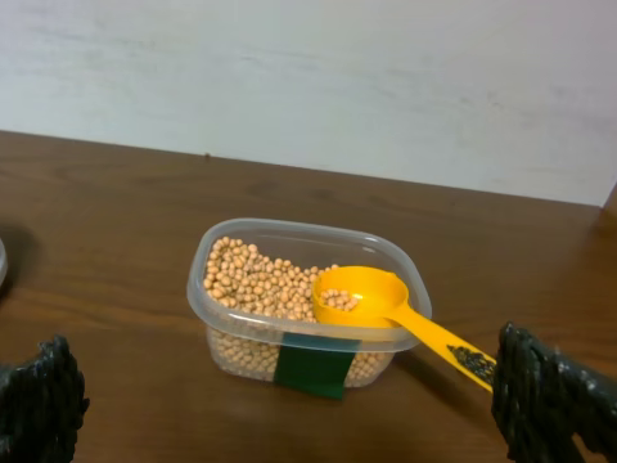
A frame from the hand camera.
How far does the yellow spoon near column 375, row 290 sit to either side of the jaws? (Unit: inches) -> right 2.8 inches
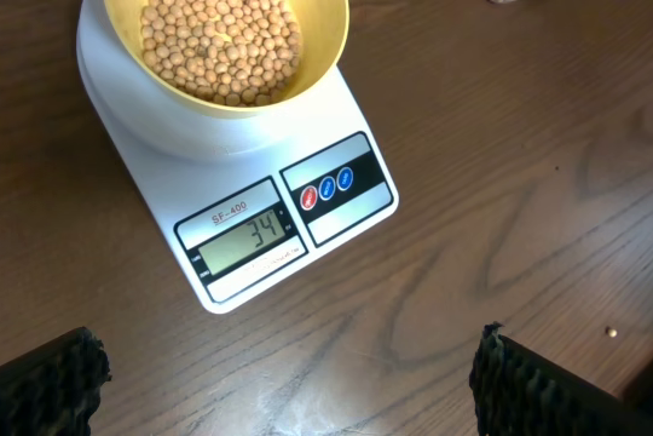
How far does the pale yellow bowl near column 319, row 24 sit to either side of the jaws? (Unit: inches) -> right 0.6 inches
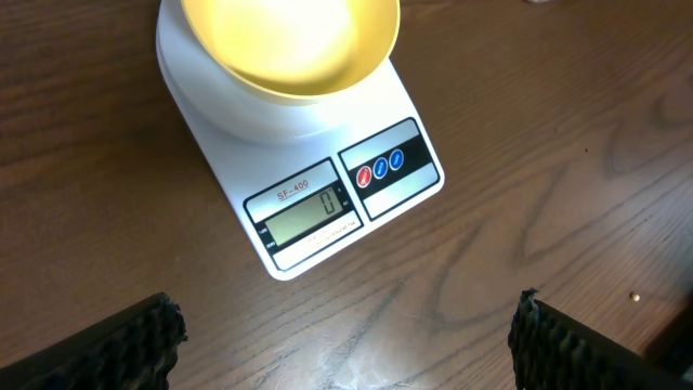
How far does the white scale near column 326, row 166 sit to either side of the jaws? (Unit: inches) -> left 0.6 inches
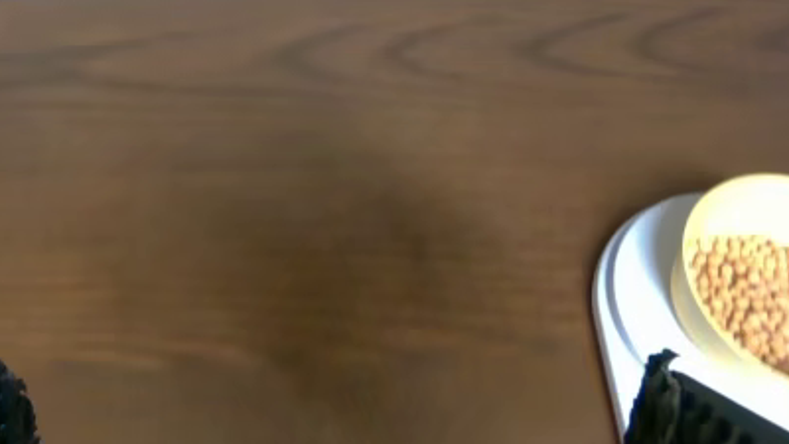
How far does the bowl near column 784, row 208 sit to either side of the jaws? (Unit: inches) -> right 9.9 inches
